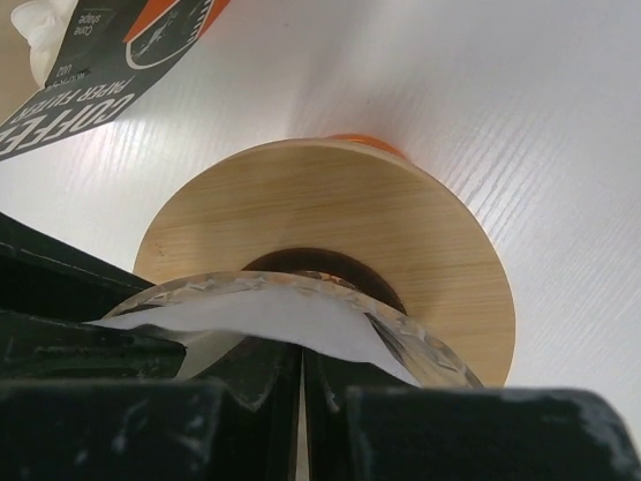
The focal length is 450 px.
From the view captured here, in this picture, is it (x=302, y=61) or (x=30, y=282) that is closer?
(x=30, y=282)

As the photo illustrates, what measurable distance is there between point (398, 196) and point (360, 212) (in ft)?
0.037

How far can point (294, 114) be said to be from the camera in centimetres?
25.4

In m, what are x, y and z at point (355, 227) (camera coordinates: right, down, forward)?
(0.010, -0.004, 0.126)

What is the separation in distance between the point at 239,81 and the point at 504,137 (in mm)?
149

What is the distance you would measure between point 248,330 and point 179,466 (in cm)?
6.1

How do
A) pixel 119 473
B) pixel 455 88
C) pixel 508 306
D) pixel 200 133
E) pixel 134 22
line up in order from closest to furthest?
pixel 119 473 < pixel 508 306 < pixel 134 22 < pixel 455 88 < pixel 200 133

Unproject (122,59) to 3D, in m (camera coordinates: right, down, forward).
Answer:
(-0.082, -0.075, 0.184)

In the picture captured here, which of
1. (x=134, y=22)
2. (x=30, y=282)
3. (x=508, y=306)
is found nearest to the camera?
(x=30, y=282)

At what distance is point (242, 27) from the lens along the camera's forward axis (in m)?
0.241

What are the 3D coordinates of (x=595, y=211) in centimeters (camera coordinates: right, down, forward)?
(15.2, -1.6, 25.0)

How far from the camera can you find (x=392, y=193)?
0.400 feet

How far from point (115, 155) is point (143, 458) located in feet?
0.925

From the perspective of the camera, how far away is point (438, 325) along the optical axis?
5.22 inches

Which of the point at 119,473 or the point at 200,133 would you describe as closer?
the point at 119,473

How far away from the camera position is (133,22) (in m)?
0.166

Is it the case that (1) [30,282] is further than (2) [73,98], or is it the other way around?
(2) [73,98]

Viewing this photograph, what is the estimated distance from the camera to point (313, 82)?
24.6 cm

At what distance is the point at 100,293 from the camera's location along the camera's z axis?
3.38 inches

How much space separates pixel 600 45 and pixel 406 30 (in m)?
0.095

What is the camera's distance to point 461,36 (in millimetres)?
227

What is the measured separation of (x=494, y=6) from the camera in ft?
0.724

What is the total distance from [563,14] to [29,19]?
23.0 centimetres
